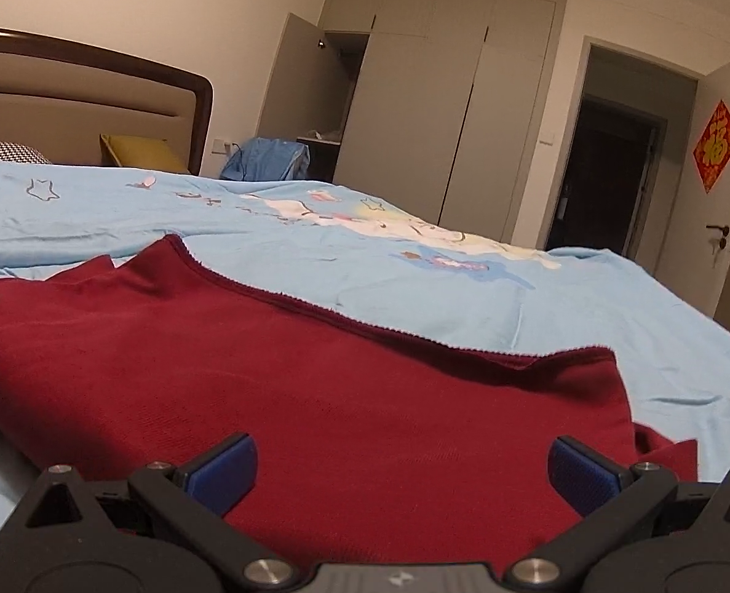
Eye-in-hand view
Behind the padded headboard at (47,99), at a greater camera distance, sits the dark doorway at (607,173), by eight feet.
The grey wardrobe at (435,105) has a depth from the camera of nine feet.
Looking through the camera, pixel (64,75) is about five feet away.
